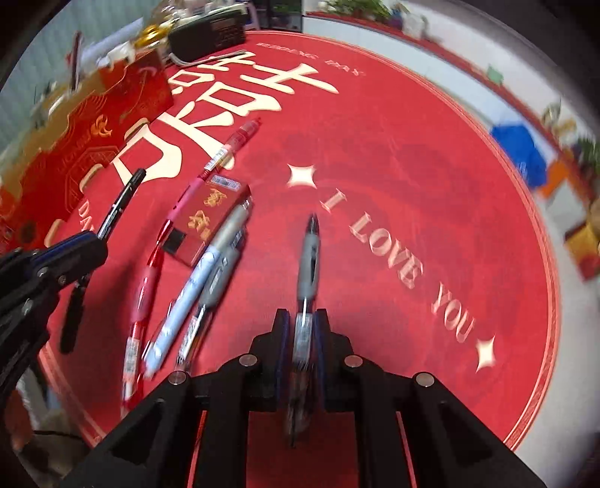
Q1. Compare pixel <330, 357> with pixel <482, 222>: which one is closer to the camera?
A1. That's pixel <330, 357>.

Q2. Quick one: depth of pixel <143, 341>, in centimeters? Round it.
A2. Looks like 12 cm.

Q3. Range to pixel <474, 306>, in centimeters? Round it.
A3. About 13 cm.

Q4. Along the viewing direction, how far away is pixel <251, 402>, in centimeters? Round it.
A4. Somewhere near 7 cm.

